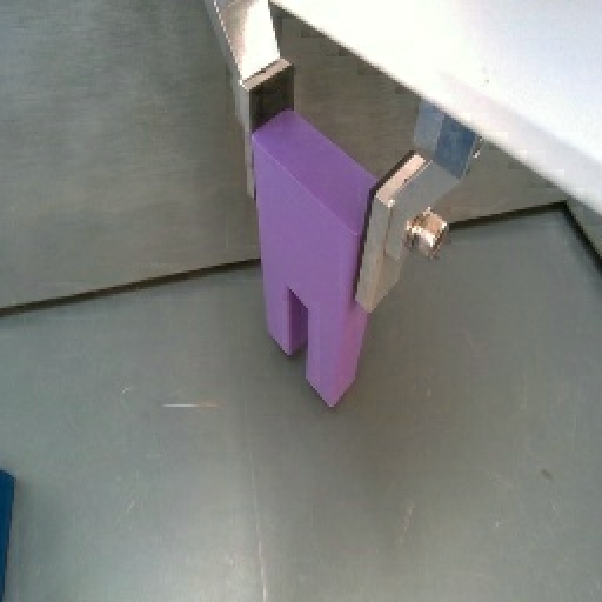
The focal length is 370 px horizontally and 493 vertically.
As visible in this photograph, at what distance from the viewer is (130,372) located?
0.218 metres

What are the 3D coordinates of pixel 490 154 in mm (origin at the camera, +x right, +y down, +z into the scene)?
(138, -79, 256)

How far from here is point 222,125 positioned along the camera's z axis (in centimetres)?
22.8

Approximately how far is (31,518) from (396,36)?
0.733ft

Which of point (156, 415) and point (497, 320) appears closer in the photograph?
point (156, 415)

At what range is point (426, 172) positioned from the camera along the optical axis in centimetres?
10.4

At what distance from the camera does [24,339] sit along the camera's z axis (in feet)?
0.746

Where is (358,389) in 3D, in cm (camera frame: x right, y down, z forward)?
(3.8, 3.8, 21.6)

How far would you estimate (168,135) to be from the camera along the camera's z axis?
22.4 cm

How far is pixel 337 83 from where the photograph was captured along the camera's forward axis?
0.764 feet

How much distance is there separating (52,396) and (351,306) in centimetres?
17.8

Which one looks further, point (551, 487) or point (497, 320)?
point (497, 320)

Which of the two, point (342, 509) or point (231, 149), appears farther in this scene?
point (231, 149)

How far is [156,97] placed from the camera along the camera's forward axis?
0.719ft

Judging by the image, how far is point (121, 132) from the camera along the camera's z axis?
220mm

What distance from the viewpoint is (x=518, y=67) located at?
0.060 m

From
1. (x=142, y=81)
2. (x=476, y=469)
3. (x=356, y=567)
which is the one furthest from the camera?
(x=142, y=81)

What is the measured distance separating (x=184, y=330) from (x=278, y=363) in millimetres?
62

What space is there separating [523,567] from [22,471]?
257mm

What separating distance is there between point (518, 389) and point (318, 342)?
0.129 metres

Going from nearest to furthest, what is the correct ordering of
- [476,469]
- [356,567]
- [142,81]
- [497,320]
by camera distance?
[356,567] → [476,469] → [142,81] → [497,320]

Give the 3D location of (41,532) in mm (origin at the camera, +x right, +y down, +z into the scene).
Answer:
(-125, 85, 180)

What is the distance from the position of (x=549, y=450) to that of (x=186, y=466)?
197 mm
